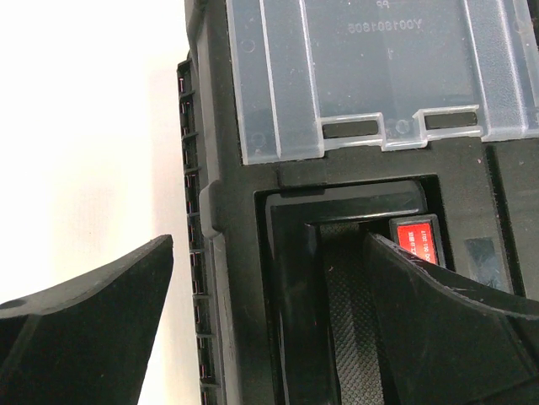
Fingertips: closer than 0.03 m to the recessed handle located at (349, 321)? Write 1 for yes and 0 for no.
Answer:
0
